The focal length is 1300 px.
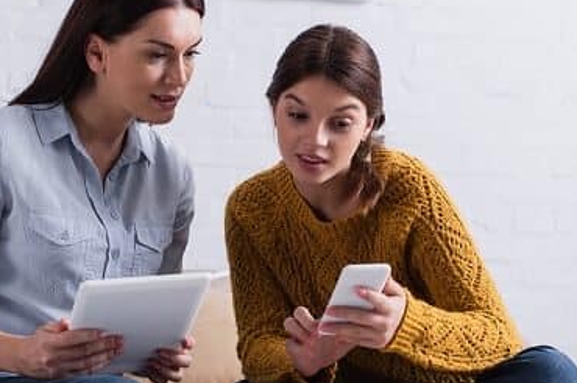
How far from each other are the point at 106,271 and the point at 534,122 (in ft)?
6.13

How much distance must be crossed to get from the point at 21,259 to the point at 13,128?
164 millimetres

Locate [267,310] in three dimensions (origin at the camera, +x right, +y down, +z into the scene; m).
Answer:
(-0.03, 0.17, 1.81)

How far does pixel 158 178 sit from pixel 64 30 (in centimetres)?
24

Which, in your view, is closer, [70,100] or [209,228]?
[70,100]

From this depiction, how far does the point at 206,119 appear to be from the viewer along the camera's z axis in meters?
3.09

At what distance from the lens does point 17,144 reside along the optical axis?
164 centimetres

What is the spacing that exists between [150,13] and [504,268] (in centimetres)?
179

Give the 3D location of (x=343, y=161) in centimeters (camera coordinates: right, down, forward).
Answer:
(7, -4, 172)

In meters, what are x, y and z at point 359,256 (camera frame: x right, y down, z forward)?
(0.10, 0.09, 1.77)

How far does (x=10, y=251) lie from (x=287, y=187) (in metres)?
0.39

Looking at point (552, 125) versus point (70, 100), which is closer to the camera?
point (70, 100)

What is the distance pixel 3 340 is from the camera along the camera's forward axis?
4.92 ft

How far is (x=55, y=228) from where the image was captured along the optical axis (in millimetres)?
1644

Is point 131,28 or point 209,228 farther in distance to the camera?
point 209,228

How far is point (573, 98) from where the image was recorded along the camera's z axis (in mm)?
3353

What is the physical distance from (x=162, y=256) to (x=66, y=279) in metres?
0.20

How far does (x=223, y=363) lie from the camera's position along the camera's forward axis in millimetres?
2564

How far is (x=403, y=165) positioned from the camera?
1793 millimetres

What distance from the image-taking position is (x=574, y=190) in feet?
11.0

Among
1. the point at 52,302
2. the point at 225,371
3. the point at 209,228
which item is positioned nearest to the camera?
the point at 52,302

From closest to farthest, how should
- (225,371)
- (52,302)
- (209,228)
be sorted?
(52,302) < (225,371) < (209,228)

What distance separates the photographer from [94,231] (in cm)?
168
